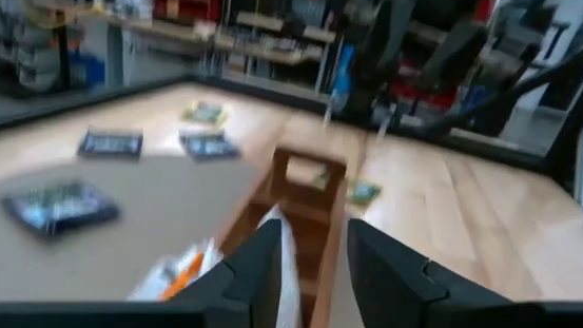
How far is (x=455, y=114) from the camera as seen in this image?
2.052 ft

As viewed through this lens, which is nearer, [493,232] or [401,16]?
[401,16]

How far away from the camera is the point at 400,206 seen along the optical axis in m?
0.403

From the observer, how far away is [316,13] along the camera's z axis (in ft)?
12.339

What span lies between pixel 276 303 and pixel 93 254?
0.206m

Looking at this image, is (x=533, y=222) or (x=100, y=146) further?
(x=533, y=222)

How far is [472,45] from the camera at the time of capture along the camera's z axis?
0.304 meters

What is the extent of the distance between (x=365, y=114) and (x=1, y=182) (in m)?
0.556

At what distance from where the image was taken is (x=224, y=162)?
1.363ft

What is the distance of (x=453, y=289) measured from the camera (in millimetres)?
62

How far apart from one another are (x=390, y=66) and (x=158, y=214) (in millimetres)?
236

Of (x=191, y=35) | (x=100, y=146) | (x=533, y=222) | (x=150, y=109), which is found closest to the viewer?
(x=100, y=146)

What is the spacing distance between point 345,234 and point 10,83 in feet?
10.490

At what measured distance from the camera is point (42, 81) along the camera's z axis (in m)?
2.531

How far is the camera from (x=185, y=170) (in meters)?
0.380

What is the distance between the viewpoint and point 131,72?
3585 millimetres

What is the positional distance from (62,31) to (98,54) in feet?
2.544

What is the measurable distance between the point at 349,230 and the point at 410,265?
0.030 meters

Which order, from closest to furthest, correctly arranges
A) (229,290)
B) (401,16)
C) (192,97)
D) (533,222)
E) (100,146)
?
(229,290)
(401,16)
(100,146)
(533,222)
(192,97)

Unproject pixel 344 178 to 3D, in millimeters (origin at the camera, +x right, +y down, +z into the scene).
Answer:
(48, 14, 316)

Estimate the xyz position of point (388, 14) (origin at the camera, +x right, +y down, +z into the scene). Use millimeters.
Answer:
(88, -136, 316)

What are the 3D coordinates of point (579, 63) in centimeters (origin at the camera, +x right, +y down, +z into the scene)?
(45.3, -15.7, 54.8)

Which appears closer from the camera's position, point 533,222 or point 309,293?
point 309,293
